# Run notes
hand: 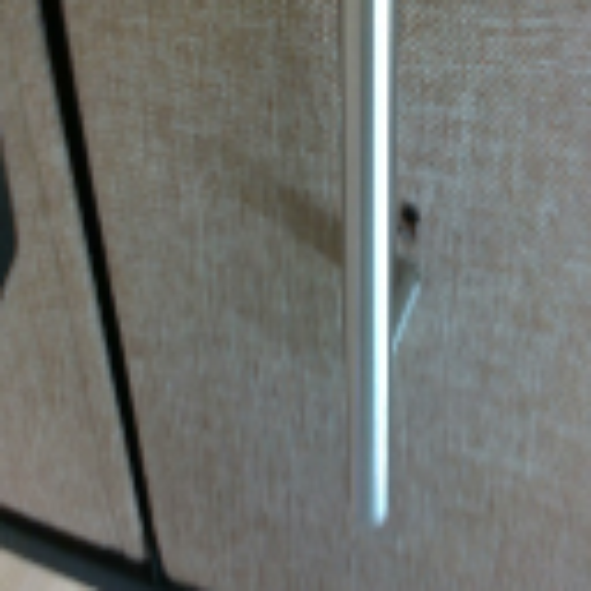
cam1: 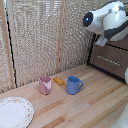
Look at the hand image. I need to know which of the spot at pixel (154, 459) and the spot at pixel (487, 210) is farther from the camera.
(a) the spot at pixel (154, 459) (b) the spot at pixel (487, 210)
(a)

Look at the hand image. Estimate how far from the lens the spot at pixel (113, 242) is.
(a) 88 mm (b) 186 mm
(b)

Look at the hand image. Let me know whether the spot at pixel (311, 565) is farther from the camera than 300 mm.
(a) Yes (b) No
(b)

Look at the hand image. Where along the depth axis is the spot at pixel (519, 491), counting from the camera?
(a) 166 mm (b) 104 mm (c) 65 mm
(a)

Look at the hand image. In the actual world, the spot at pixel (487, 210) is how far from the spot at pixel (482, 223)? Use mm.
3 mm.

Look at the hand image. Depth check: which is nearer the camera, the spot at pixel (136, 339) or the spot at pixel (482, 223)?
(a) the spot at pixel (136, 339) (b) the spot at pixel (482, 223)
(b)

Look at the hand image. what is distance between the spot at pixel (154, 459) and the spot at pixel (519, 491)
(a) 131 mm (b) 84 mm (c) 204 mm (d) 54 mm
(a)

